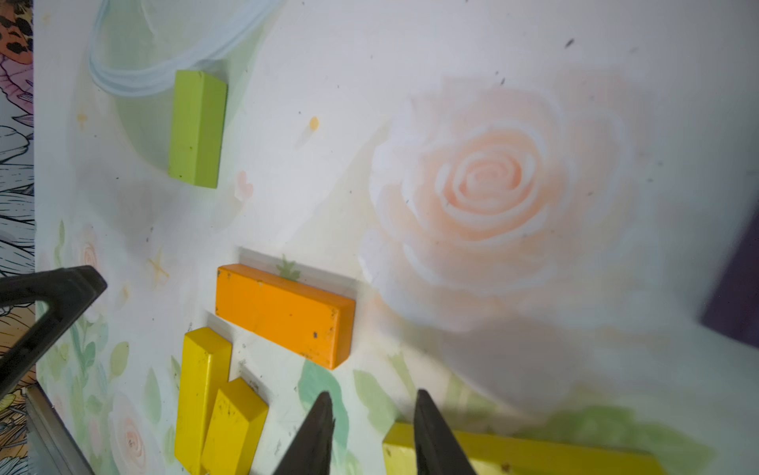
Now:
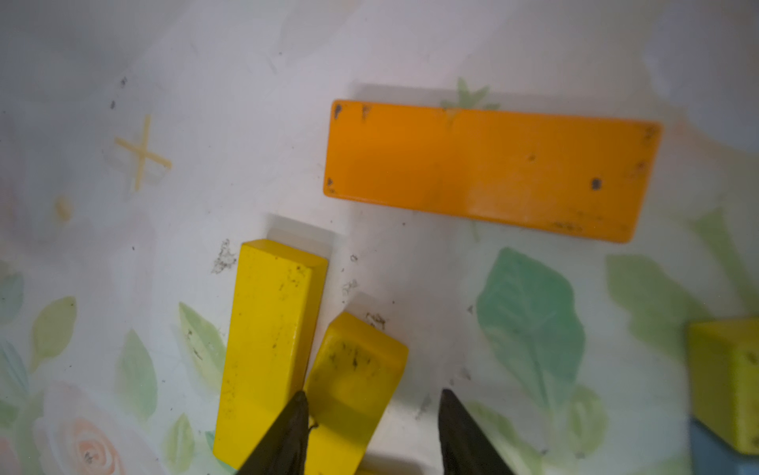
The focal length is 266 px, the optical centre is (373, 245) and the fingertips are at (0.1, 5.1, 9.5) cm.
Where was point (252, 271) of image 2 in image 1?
[187, 350]
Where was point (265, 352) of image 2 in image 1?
[193, 397]
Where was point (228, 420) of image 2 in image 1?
[180, 434]
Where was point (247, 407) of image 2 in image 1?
[188, 428]
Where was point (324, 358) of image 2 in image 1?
[215, 406]
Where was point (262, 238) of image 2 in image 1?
[203, 327]
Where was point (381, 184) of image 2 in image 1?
[236, 314]
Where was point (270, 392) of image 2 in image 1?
[196, 421]
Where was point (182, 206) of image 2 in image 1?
[173, 300]
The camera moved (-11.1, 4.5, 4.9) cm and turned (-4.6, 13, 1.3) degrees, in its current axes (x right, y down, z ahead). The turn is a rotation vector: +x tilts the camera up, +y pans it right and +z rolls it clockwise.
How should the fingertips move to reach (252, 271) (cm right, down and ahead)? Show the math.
Same point in image 1: (187, 350)
Lens distortion: small
Corrected for the turn = (187, 350) rotated by (4.6, -13, -1.3) degrees = (90, 351)
Shift in x = 90 − 252 = -162 px
Pixels from centre = 90 − 373 = -283 px
Depth = (focal length × move right − pixels from centre × move ahead) / shift = (266 × (-11.1) − (-283) × 4.9) / (-162) = (-2952.6 − (-1386.7)) / (-162) = -1565.9 / (-162) = 9.7 cm
Right of the camera = (x − centre x) × depth / focal length = (252 − 373) × 9.7 / 266 = -4.4 cm
Down from the camera = (y − centre y) × depth / focal length = (271 − 245) × 9.7 / 266 = 0.9 cm
Offset = (right, down, depth) − fingertips = (-4.4, 0.9, 9.7) − (0.1, 5.1, 9.5) = (-4.5, -4.2, 0.2) cm
Between the fingers? no
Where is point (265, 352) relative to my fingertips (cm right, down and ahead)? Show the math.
Same point in image 1: (193, 397)
Lens distortion: small
Corrected for the turn = (193, 397) rotated by (4.6, -13, -1.3) degrees = (104, 403)
Shift in x = 104 − 265 = -161 px
Pixels from centre = 104 − 373 = -269 px
Depth = (focal length × move right − pixels from centre × move ahead) / shift = (266 × (-11.1) − (-269) × 4.9) / (-161) = (-2952.6 − (-1318.1)) / (-161) = -1634.5 / (-161) = 10.2 cm
Right of the camera ≈ -4.1 cm
Down from the camera ≈ 3.8 cm
Offset = (right, down, depth) − fingertips = (-4.1, 3.8, 10.2) − (0.1, 5.1, 9.5) = (-4.2, -1.3, 0.7) cm
Between the fingers? maybe
